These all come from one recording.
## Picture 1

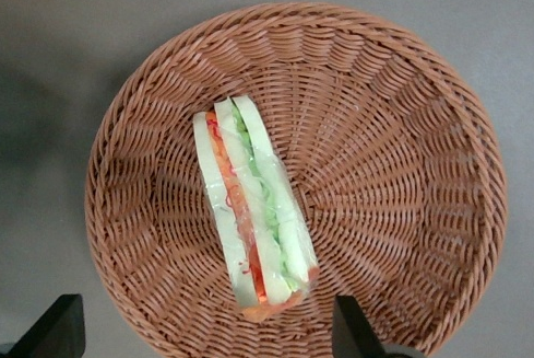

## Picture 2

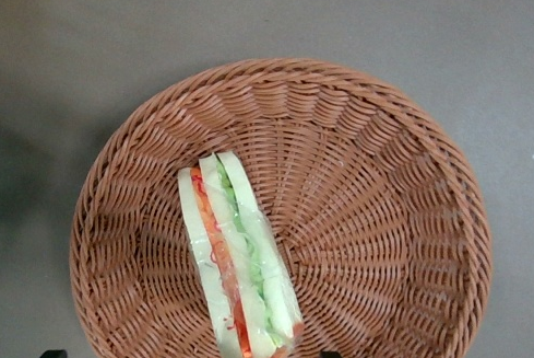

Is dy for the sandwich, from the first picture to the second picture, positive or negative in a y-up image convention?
negative
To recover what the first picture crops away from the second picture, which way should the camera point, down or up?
up
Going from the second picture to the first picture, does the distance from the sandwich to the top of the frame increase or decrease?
decrease
